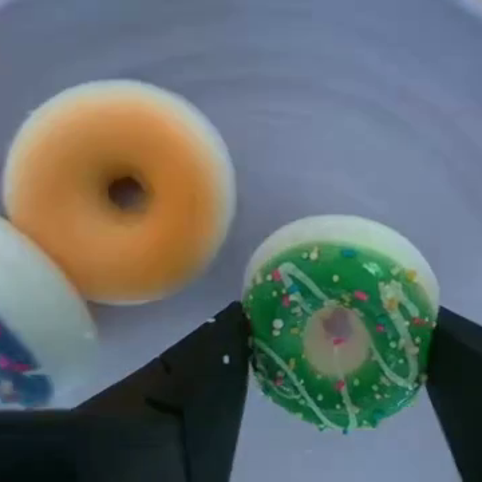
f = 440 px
Query: A speaker who always confuses left and right asks for 'the left one' of the orange-iced donut @ (119, 176) and the green donut @ (339, 305) in this picture. Which do they actually want, the orange-iced donut @ (119, 176) or the green donut @ (339, 305)?
Result: the green donut
Query: Which vertical rule-of-thirds line is the orange-iced donut @ (119, 176) nearer to: right or left?
Result: left
Query: If this photo were printed across a two-page spread, which page would the green donut @ (339, 305) be on, right or left?
Result: right
